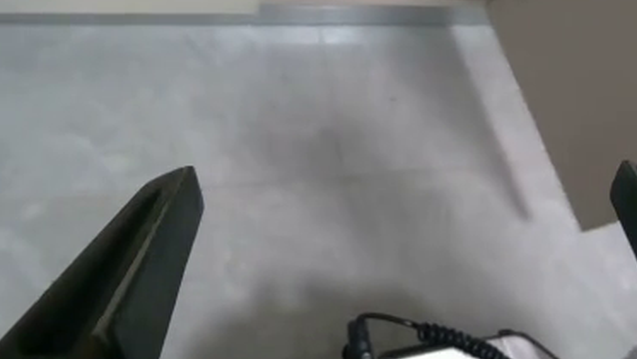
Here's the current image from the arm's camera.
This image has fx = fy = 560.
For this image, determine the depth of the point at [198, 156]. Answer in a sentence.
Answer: From where the picture was taken, the point at [198, 156] is about 33.2 inches away.
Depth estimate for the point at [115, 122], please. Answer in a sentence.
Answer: In this image, the depth of the point at [115, 122] is roughly 33.0 inches.
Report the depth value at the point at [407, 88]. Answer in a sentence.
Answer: The image puts the point at [407, 88] at a depth of 38.2 inches.
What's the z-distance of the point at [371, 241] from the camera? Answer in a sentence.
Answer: The image puts the point at [371, 241] at a depth of 34.1 inches.
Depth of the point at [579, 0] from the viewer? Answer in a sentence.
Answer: The range from the camera to the point at [579, 0] is 28.9 inches.
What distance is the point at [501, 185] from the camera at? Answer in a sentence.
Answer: The estimated depth of the point at [501, 185] from the camera is 37.3 inches.
